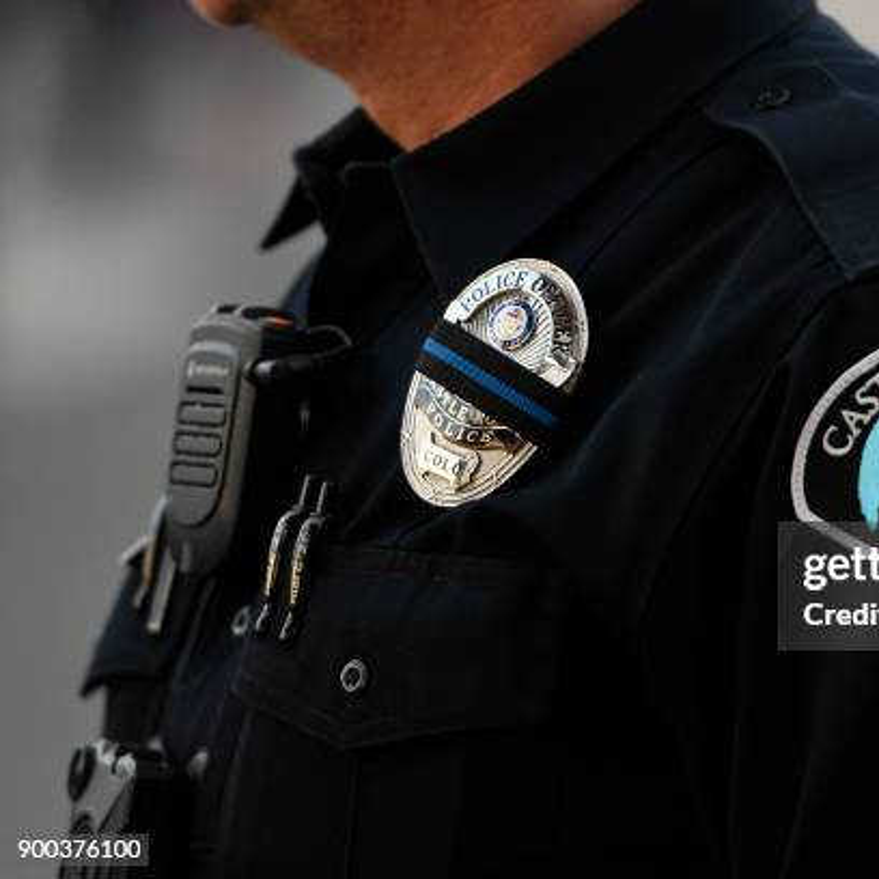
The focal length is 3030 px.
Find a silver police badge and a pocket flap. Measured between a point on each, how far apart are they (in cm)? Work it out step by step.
Silver police badge: at (494, 375), depth: about 97.9 cm
Pocket flap: at (412, 647), depth: about 95.9 cm
Gap in the image plane: about 9.0 cm
Depth gap = 97.9 - 95.9 = 2.0 cm
Straight-line distance = sqrt(gap in the image plane^2 + depth gap^2) = sqrt(9.0^2 + 2.0^2) = 9.2 cm
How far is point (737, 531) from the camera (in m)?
0.923
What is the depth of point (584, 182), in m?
1.029
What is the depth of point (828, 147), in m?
0.967
